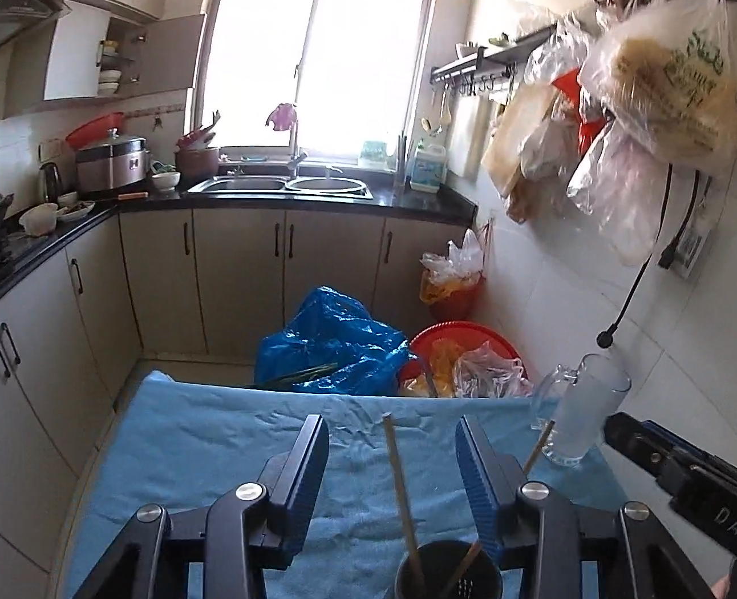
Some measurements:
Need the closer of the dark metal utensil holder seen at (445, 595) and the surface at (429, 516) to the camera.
the dark metal utensil holder seen at (445, 595)

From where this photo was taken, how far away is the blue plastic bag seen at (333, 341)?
80.2 cm

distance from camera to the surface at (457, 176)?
148.6 cm

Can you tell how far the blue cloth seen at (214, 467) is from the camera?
35.0 cm

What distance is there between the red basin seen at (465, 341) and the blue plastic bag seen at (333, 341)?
35.3 cm

